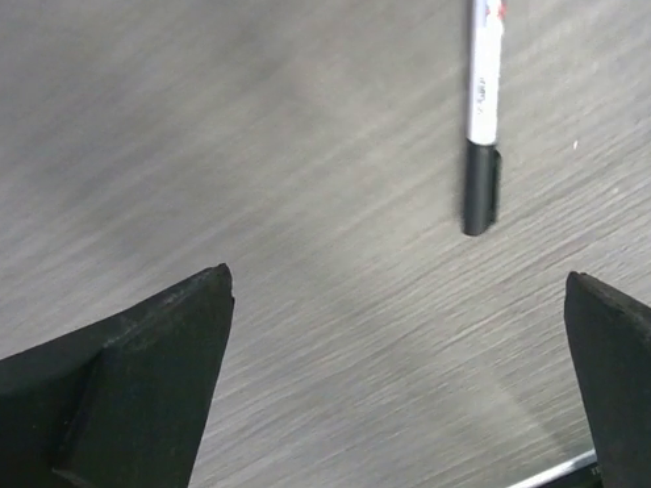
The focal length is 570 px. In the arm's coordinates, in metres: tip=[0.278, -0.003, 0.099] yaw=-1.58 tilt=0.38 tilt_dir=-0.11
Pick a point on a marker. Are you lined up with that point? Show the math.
Marker: pixel (482, 155)
Where the gripper would land: (390, 151)
Error right in the picture: about 0.036 m
Error up in the picture: about -0.002 m
Picture right, in the arm's axes = (cos(yaw), sin(yaw)) = (cos(-1.58), sin(-1.58)) = (-0.009, -1.000)
Picture up, in the arm's axes = (-sin(yaw), cos(yaw)) = (1.000, -0.009)
Move = error right * picture right + error up * picture up = 0.036 * (-0.009, -1.000) + (-0.002) * (1.000, -0.009) = (-0.002, -0.036) m
Goal = tip + move = (0.278, -0.003) + (-0.002, -0.036) = (0.276, -0.039) m
Length of the move = sqrt((-0.002)^2 + (-0.036)^2) = 0.036 m
Lined up (within 0.02 m)? 0.036 >= 0.02, so no
